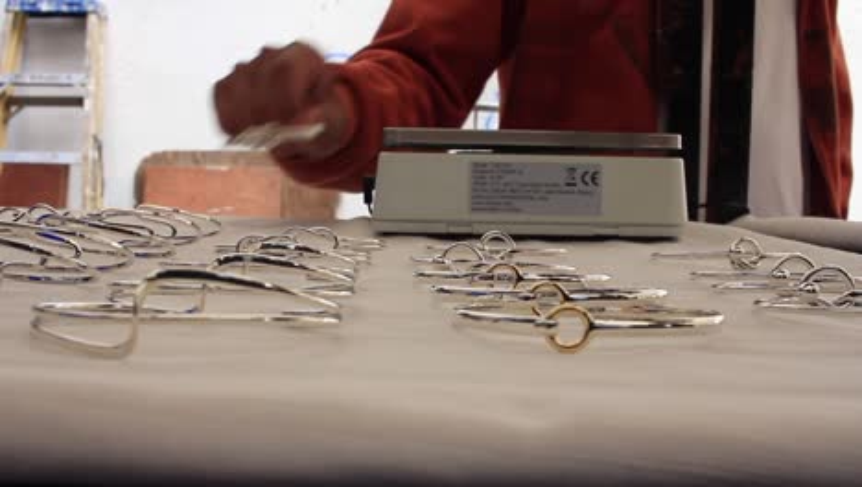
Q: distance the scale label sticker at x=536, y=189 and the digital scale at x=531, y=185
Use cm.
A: 0.4cm.
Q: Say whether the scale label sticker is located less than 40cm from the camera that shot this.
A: Nope.
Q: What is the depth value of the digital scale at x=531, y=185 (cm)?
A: 87.7cm.
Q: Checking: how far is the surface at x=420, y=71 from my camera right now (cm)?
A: 130.5cm.
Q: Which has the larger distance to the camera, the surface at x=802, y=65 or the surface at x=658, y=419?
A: The surface at x=802, y=65.
